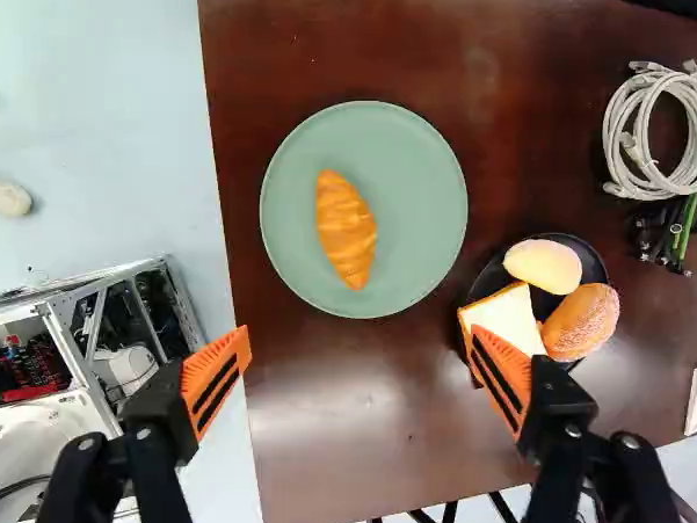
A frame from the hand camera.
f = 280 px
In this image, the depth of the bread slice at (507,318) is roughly 0.363 m.
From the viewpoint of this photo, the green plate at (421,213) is 0.344 m away.
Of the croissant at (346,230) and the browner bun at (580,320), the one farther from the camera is the browner bun.
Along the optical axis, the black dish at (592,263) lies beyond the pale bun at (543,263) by 0.064 m.
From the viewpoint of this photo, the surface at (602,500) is 0.091 m away.
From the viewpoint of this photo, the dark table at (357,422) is 0.407 m away.
